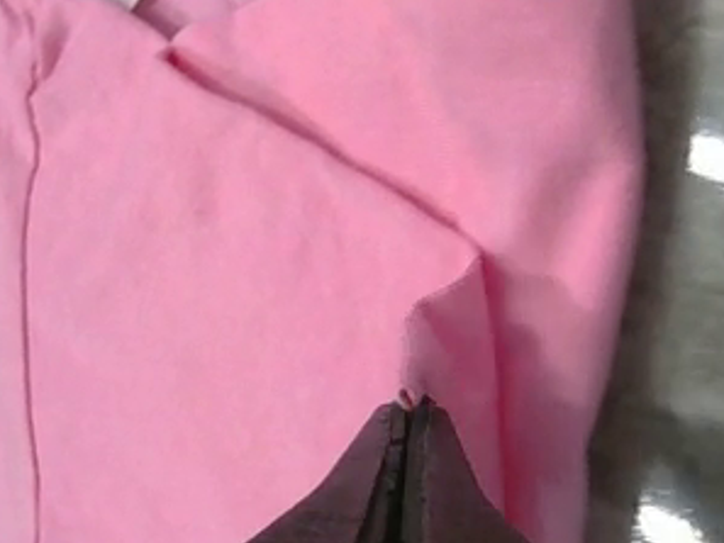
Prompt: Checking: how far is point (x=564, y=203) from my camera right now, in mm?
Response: About 149 millimetres.

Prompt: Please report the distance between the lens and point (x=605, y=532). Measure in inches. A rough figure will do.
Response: About 6 inches.

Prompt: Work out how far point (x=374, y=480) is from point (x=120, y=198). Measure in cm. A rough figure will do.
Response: About 14 centimetres.

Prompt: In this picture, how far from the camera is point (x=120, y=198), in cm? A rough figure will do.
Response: About 23 centimetres.

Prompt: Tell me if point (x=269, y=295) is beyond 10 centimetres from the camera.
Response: Yes.

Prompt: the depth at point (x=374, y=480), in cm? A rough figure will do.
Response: About 11 centimetres.

